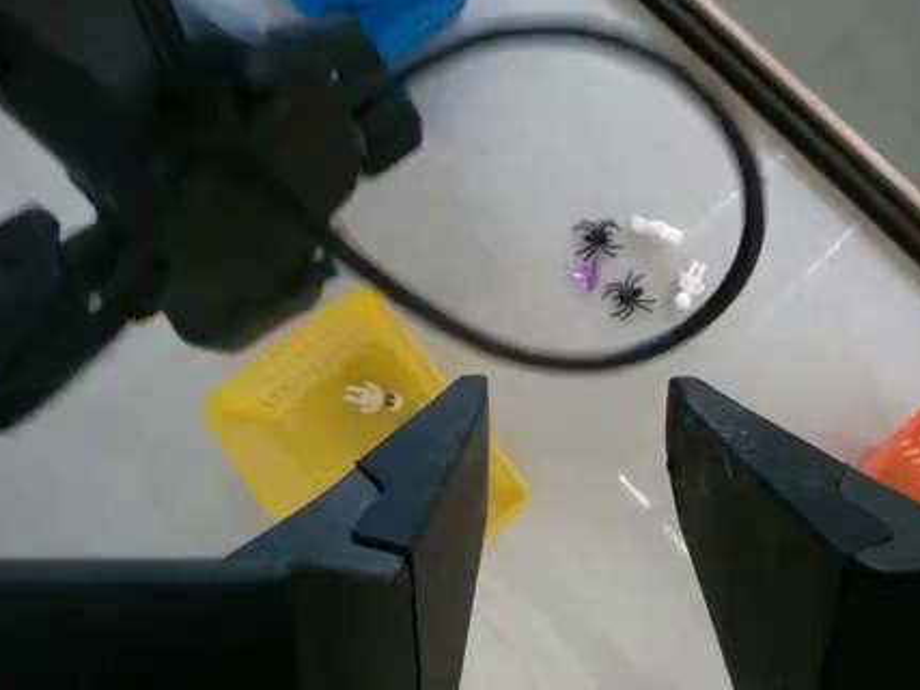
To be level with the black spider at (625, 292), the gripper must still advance 0.333 metres.
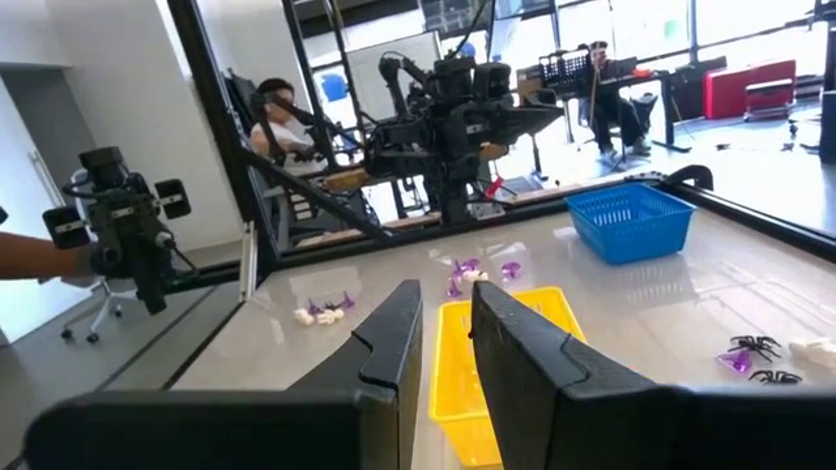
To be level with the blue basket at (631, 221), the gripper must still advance 0.361 metres.
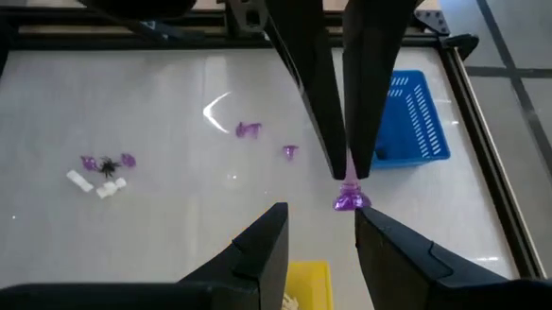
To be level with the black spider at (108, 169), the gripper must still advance 0.292 metres.
